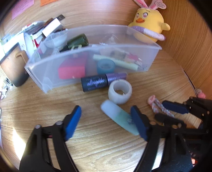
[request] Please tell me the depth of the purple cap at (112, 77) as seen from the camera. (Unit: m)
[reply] Close to 0.142 m.
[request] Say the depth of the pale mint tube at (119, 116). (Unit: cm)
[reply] 11.0 cm from the camera.
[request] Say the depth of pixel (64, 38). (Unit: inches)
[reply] 7.8 in from the camera.
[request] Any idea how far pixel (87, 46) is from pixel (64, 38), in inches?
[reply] Somewhere around 3.3 in.
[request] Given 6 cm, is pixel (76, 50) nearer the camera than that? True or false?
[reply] false
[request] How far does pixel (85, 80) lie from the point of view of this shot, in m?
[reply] 0.129 m, roughly.
